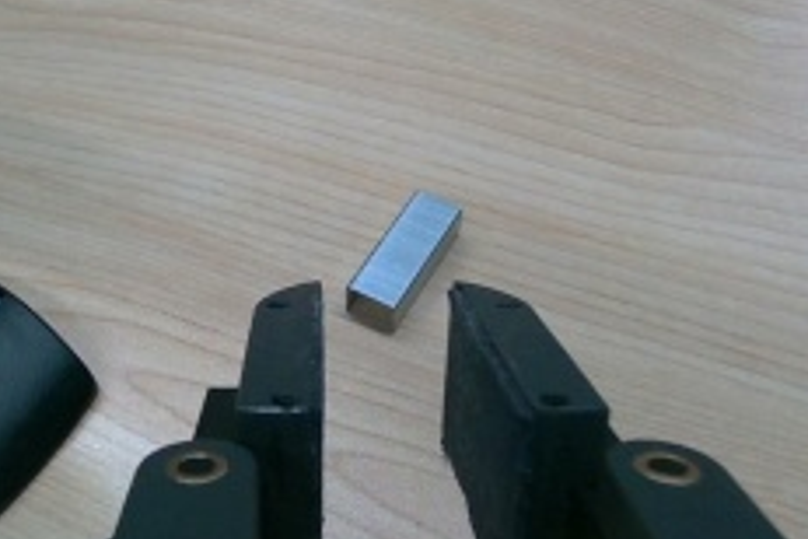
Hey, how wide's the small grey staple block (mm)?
14

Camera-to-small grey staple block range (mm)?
178

